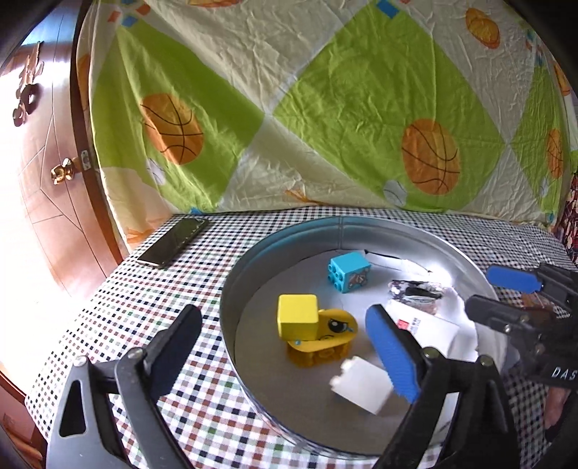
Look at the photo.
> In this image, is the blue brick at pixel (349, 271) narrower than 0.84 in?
No
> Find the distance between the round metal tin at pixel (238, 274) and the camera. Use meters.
0.22 m
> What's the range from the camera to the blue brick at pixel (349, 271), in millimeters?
234 mm
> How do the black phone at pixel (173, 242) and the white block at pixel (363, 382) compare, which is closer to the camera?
The white block
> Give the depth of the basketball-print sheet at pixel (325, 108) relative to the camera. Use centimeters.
32 cm
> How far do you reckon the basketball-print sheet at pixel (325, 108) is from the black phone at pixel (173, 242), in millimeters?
359 mm
